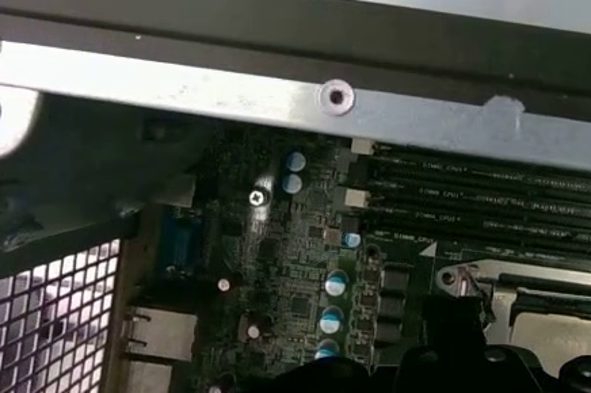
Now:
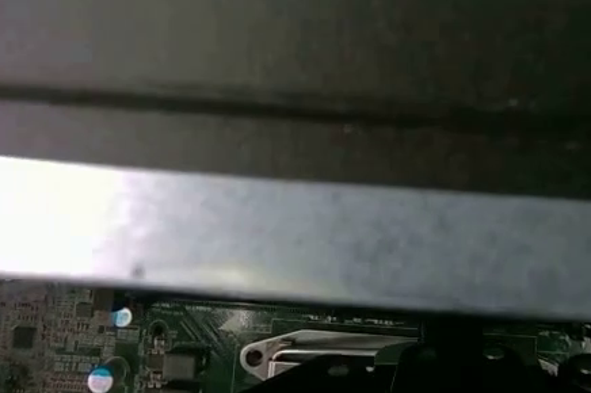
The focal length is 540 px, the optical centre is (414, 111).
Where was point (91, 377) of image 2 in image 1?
[328, 283]
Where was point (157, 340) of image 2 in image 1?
[371, 259]
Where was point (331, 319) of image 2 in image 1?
[508, 252]
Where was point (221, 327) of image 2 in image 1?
[421, 253]
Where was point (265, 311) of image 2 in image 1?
[455, 241]
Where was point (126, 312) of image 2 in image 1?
[356, 236]
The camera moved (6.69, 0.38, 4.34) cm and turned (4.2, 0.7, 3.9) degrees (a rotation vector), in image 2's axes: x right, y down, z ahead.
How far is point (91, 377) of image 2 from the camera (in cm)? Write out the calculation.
Match in image 1: (328, 283)
Lens distortion: small
Corrected for the turn = (328, 283) rotated by (-4.2, -0.7, -3.9) degrees = (332, 334)
Shift in x = 332 - 91 = 241 px
Pixels from centre = 332 - 414 = -82 px
Depth = (focal length * move right - pixels from centre * move ahead) / shift = (540 * 6.69 - (-82) * 4.34) / 241 = (3612.6 - (-355.88)) / 241 = 3968.48 / 241 = 16.5 cm
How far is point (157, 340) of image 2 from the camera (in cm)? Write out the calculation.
Match in image 1: (371, 259)
Lens distortion: small
Corrected for the turn = (371, 259) rotated by (-4.2, -0.7, -3.9) degrees = (375, 306)
Shift in x = 375 - 157 = 218 px
Pixels from centre = 375 - 414 = -39 px
Depth = (focal length * move right - pixels from centre * move ahead) / shift = (540 * 6.69 - (-39) * 4.34) / 218 = (3612.6 - (-169.26)) / 218 = 3781.86 / 218 = 17.3 cm
